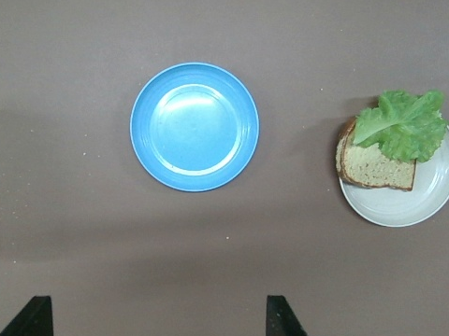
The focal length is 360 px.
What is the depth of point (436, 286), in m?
0.620
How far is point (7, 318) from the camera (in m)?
0.604
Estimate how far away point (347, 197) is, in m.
0.579
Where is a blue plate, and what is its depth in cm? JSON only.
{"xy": [194, 118], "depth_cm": 57.5}
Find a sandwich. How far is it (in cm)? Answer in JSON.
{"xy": [393, 136], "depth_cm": 55.1}
